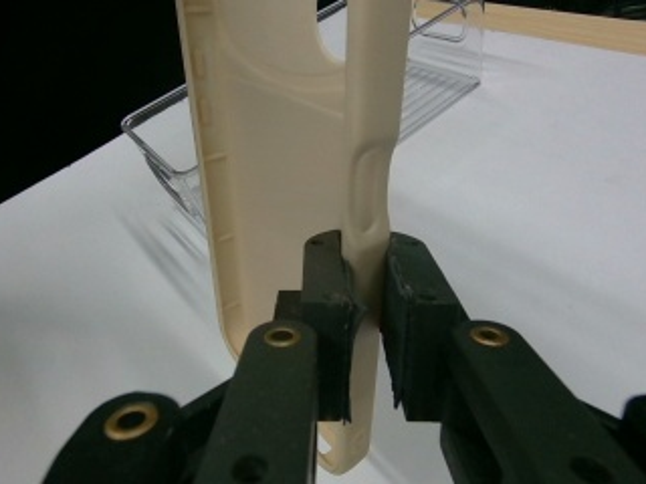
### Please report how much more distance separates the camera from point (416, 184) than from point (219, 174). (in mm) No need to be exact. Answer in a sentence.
Point (416, 184) sits 109 millimetres further back.

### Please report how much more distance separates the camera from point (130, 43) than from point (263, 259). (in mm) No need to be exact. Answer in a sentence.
Point (130, 43) sits 383 millimetres further back.

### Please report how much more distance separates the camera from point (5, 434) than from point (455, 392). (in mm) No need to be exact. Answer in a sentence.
Point (5, 434) sits 158 millimetres further back.

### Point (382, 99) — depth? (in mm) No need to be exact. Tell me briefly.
Maybe 77 millimetres.

